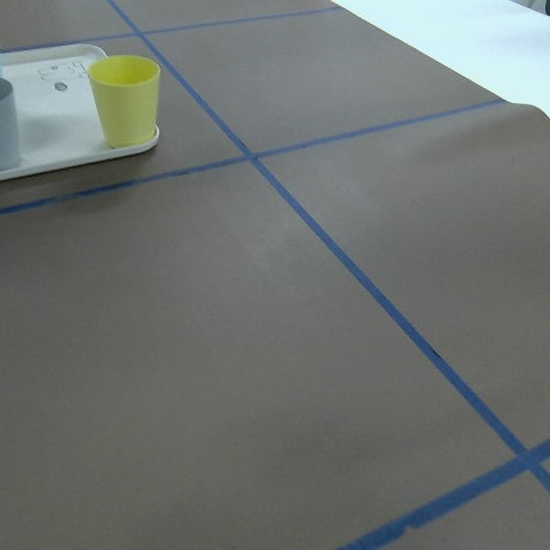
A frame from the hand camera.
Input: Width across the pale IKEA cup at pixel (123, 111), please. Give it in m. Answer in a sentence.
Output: The pale IKEA cup at pixel (123, 111) is roughly 0.068 m across.
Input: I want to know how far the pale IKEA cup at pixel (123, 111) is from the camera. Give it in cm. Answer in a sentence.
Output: The depth of the pale IKEA cup at pixel (123, 111) is 56.0 cm.
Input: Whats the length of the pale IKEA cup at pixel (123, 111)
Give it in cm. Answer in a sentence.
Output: Based on the photo, the length of the pale IKEA cup at pixel (123, 111) is estimated at 9.9 cm.
